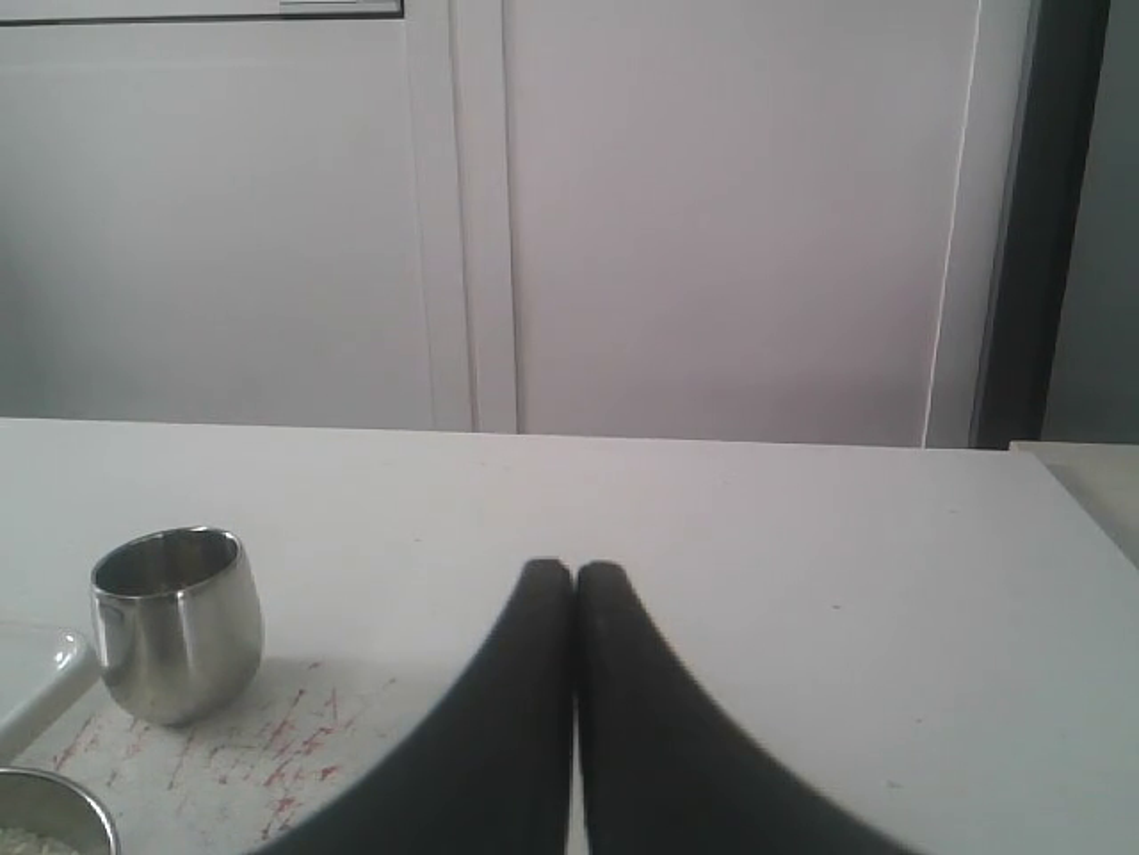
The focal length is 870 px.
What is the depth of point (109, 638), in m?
0.406
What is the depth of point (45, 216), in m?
1.233
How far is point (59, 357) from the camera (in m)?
1.301
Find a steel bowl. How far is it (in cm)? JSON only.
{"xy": [89, 825], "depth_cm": 30.0}
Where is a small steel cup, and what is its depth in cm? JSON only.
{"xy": [175, 620], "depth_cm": 40.3}
